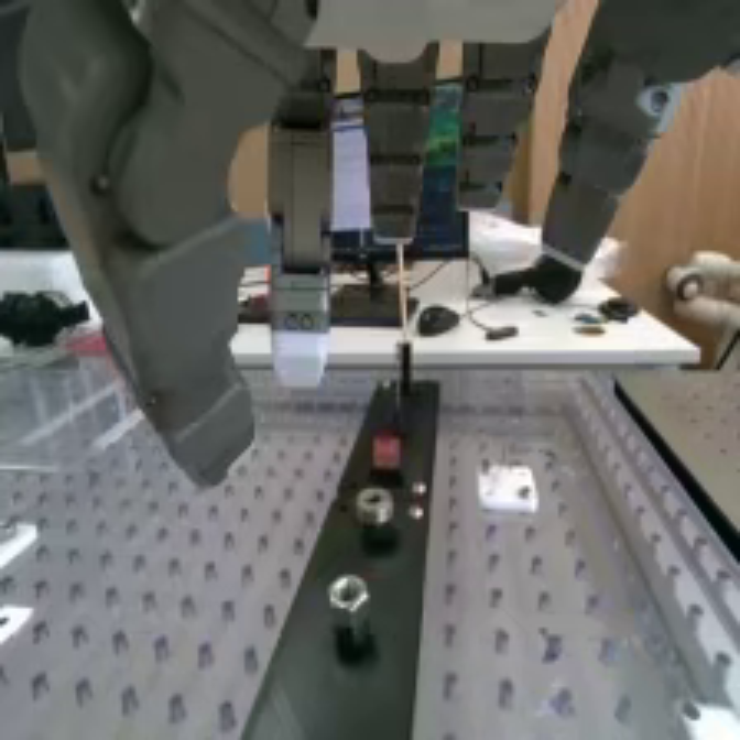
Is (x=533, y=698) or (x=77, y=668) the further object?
(x=77, y=668)

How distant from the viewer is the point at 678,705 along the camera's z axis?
0.621 ft

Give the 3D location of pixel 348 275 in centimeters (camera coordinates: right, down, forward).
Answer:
(-8.4, -22.3, 145.2)

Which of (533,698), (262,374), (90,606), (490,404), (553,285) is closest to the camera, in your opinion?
(533,698)

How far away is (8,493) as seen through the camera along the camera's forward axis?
36.1cm

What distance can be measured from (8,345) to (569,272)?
1.29 meters

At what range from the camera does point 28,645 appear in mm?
236

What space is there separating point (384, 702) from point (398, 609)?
44 millimetres

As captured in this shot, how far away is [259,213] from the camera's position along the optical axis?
281.9 centimetres

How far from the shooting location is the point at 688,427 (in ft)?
1.29

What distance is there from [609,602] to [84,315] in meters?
1.23

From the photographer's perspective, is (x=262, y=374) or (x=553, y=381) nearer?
(x=553, y=381)

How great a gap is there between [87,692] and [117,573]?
0.240 ft

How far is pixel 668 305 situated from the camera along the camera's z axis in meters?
2.46

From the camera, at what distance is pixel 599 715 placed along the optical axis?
187mm

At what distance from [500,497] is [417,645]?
0.12m

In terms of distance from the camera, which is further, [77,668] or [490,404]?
[490,404]

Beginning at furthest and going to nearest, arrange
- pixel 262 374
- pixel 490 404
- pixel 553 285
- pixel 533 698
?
1. pixel 553 285
2. pixel 262 374
3. pixel 490 404
4. pixel 533 698

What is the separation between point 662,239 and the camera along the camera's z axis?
2404 mm

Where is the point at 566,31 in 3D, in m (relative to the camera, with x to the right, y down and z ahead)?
(0.988, -1.309, 2.311)

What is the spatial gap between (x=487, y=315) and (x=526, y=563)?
30.16 inches

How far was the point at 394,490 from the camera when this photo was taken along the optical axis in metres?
0.32

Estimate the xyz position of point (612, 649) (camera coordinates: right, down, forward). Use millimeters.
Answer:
(113, 101, 213)
